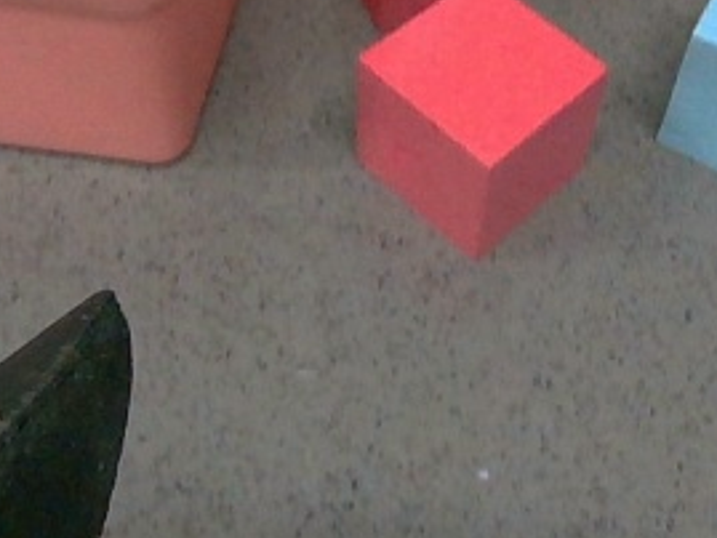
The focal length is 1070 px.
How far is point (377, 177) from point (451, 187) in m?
0.045

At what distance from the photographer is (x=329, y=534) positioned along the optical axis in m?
0.316

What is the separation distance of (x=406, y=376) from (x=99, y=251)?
4.35 inches

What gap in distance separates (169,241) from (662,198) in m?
0.175

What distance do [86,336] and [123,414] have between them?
0.014 metres

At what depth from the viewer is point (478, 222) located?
342 mm

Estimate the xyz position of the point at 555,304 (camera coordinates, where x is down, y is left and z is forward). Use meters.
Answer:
(0.012, -0.066, 0.356)

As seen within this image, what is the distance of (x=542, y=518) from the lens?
0.318 metres

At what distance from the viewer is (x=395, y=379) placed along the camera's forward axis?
13.44 inches

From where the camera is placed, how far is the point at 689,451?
12.96 inches

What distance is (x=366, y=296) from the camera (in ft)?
1.171

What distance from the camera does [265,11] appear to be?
1.391ft

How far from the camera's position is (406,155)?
350 millimetres

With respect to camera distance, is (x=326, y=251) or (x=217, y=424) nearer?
(x=217, y=424)

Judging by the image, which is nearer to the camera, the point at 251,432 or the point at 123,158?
the point at 251,432

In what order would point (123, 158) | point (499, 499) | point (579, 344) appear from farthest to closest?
1. point (123, 158)
2. point (579, 344)
3. point (499, 499)

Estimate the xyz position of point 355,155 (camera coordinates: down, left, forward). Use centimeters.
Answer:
(-4.1, 0.1, 38.7)

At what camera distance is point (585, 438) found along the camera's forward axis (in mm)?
332

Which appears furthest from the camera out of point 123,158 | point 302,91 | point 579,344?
point 302,91

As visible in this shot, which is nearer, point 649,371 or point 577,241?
point 649,371

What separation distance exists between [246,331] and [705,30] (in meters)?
0.181

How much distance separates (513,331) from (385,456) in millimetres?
59

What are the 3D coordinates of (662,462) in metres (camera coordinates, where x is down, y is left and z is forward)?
(0.059, -0.093, 0.327)
